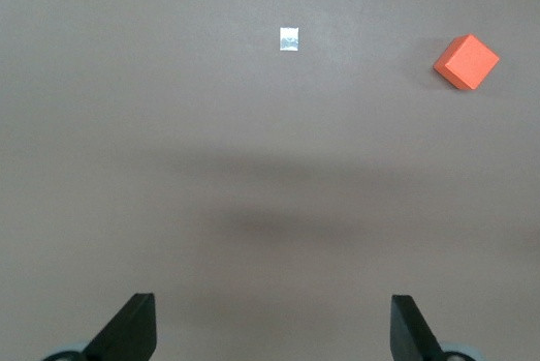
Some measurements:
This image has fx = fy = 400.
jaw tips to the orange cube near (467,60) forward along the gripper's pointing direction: 0.338 m
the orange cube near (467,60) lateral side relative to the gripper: right
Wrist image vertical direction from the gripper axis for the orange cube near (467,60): up
